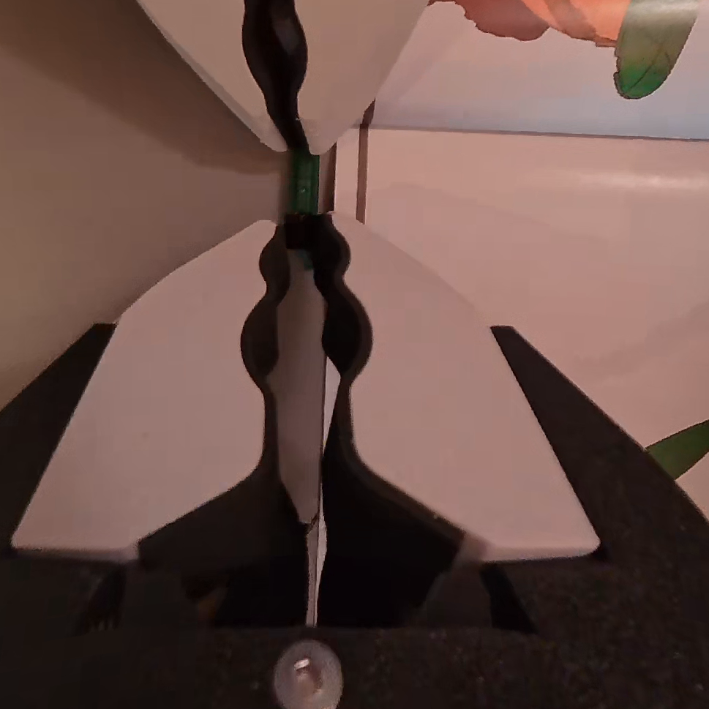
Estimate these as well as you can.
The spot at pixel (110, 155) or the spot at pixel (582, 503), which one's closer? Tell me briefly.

The spot at pixel (582, 503) sits closer.

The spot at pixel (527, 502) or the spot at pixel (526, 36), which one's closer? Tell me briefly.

The spot at pixel (527, 502) sits closer.

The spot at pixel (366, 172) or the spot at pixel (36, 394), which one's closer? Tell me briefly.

The spot at pixel (36, 394) sits closer.

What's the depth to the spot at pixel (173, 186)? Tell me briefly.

14.8 centimeters or so.

